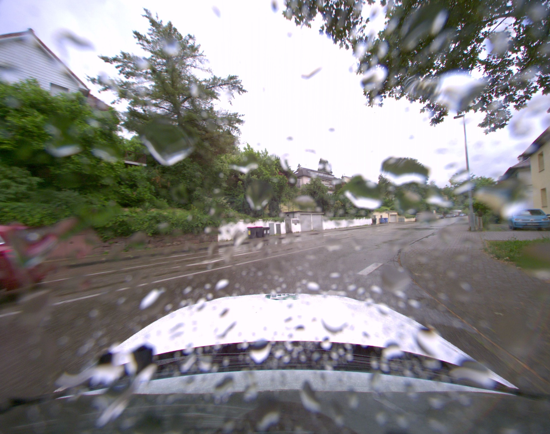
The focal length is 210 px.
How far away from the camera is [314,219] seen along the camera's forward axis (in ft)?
91.1

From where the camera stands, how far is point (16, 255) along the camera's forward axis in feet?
13.6

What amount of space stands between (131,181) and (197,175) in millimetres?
5149

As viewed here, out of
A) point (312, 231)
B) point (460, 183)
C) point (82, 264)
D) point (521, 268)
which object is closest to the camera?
point (521, 268)

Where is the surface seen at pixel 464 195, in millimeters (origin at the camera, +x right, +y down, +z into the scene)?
(27225, -2947, 30224)

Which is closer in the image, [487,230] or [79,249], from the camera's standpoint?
[79,249]

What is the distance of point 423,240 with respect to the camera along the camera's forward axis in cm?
1091

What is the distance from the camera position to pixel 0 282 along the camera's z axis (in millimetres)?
3957

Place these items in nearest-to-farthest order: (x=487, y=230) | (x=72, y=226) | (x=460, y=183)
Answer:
(x=72, y=226) → (x=487, y=230) → (x=460, y=183)

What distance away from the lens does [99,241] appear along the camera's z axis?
11.0 meters

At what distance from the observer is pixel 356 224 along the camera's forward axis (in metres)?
36.7

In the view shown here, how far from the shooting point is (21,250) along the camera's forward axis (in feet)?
14.0

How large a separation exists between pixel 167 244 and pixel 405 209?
6300 centimetres

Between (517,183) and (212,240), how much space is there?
1430 inches

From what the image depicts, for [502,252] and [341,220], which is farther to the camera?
[341,220]

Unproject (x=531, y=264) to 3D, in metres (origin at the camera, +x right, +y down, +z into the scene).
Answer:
(6.07, 1.17, 4.95)

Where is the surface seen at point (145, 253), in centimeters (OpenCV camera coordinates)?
(-709, 199, 1094)

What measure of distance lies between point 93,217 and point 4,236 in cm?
758

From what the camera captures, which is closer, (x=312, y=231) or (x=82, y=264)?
(x=82, y=264)

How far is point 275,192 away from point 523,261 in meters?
20.5

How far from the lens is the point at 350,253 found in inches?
318

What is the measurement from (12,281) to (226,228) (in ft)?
42.9

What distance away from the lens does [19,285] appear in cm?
415
